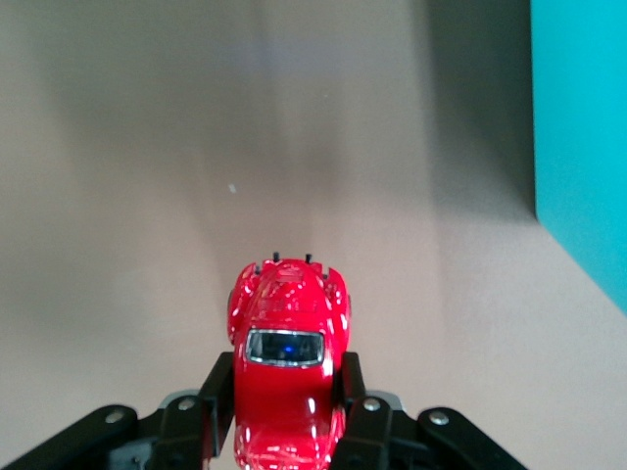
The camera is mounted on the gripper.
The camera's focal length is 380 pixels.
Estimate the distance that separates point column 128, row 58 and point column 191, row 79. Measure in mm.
36 mm.
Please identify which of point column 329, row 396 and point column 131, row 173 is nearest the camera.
Point column 329, row 396.
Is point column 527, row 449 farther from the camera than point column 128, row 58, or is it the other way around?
Point column 527, row 449.
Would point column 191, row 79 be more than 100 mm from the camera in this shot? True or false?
True.
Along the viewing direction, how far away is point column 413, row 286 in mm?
215 mm.
